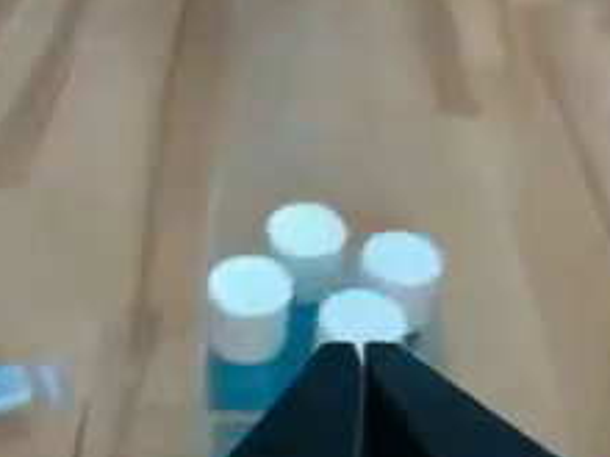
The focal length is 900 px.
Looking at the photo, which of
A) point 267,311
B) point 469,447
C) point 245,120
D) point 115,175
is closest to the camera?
point 469,447

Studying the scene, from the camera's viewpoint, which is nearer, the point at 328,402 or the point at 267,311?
the point at 328,402

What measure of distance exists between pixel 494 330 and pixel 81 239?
176 millimetres

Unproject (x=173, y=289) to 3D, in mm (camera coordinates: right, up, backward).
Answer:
(-53, -25, -364)

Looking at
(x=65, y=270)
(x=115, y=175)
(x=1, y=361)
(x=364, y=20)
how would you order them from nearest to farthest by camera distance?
1. (x=1, y=361)
2. (x=65, y=270)
3. (x=115, y=175)
4. (x=364, y=20)

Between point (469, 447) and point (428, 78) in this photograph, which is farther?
point (428, 78)

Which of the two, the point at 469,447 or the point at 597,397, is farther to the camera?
the point at 597,397

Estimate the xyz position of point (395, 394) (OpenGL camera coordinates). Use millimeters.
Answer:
(9, -16, -89)

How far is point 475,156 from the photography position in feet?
1.47

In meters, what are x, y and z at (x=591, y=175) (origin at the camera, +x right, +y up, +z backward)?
(0.140, 0.026, -0.444)

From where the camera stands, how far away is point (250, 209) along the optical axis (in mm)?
405

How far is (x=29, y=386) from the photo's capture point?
1.038 feet

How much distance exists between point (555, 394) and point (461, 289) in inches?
2.39

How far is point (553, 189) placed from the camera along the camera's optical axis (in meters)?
0.43

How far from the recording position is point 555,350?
35.5 centimetres

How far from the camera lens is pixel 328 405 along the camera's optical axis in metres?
0.09

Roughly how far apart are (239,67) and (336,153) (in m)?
0.09

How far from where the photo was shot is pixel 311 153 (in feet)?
1.45

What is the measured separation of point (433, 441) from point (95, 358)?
10.76 inches

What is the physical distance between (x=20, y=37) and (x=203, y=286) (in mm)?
221

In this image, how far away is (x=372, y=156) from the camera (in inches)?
17.44

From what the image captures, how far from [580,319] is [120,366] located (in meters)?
0.18

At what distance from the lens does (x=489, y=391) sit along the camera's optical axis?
33.7cm
